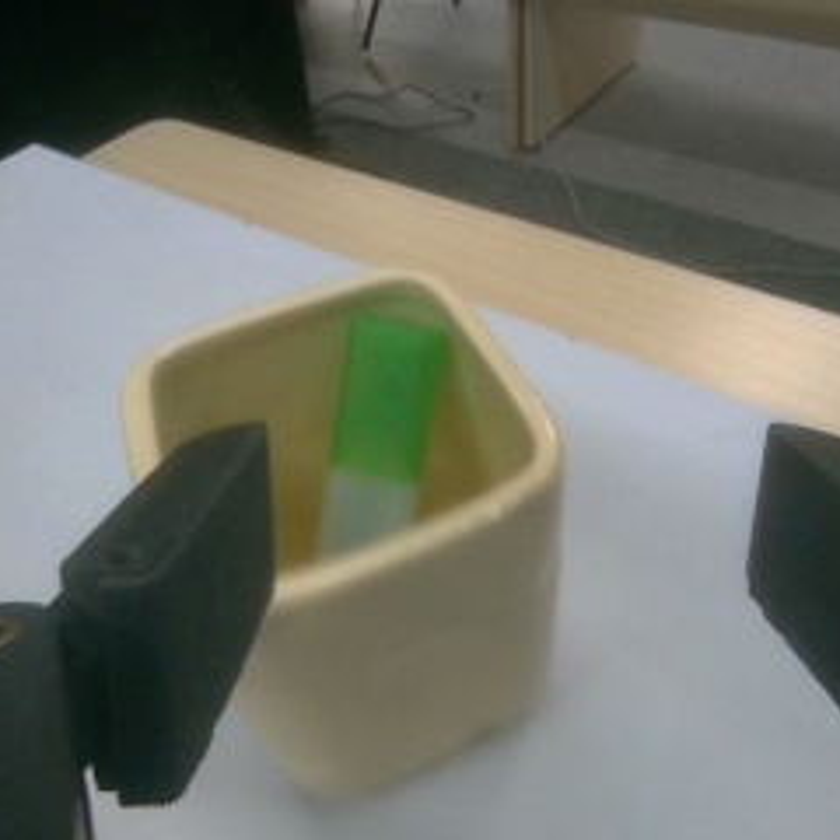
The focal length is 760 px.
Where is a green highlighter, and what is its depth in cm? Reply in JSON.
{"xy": [393, 348], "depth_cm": 17.4}
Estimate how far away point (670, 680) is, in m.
0.234
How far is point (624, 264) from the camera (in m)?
0.413
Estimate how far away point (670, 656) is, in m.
0.239
